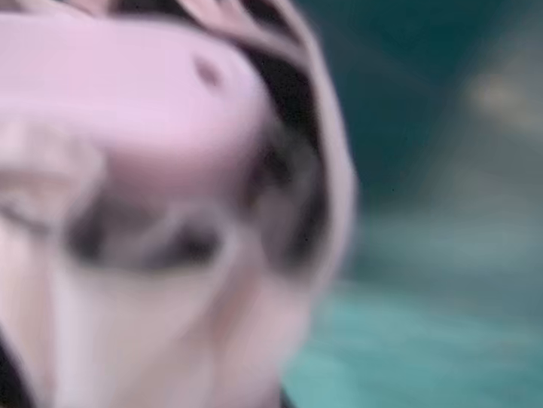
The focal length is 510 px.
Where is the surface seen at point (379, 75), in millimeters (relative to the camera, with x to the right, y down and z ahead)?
(14, -17, 79)

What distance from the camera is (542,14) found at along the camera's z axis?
0.238 ft

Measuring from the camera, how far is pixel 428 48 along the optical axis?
0.08 meters

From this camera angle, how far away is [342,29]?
0.07 metres

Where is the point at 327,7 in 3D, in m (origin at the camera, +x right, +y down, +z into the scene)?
(0.008, -0.025, 0.073)

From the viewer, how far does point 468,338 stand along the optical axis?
0.364 feet

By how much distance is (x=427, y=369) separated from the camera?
11.8 centimetres

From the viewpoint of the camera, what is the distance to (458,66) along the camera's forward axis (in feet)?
0.25

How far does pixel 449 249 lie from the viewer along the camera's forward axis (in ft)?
0.32

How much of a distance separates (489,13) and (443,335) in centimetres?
5.8

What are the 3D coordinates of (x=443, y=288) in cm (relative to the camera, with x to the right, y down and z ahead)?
(2.6, 1.2, 10.4)

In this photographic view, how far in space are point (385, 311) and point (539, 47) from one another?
0.05 m

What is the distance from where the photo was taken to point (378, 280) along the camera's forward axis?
105 mm

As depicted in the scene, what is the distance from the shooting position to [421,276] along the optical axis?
0.10 metres
